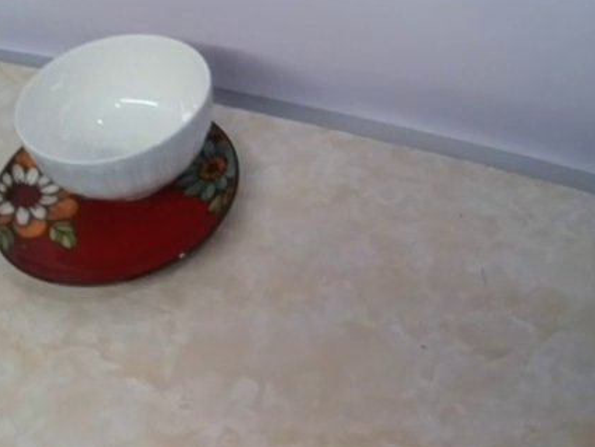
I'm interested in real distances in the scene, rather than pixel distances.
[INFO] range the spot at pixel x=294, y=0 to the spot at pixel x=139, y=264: 202 millimeters
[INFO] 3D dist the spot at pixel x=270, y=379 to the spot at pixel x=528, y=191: 203 millimeters
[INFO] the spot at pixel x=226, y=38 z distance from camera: 507 millimeters
